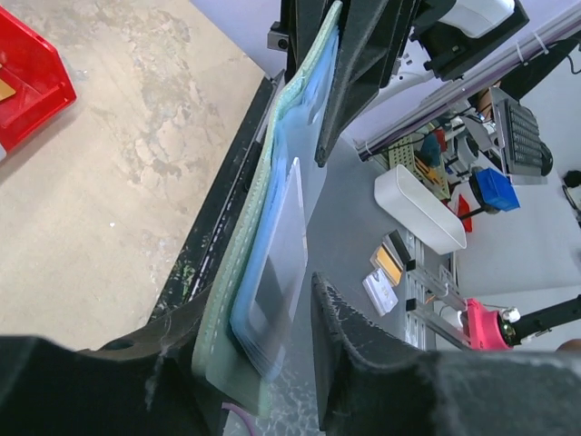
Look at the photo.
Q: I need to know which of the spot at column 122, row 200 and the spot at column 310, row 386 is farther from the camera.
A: The spot at column 310, row 386
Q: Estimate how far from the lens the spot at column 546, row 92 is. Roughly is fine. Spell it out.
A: Two hundred thirty-eight centimetres
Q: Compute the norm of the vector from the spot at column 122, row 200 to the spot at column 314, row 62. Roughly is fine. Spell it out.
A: Forty-three centimetres
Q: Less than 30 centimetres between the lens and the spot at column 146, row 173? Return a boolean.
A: False
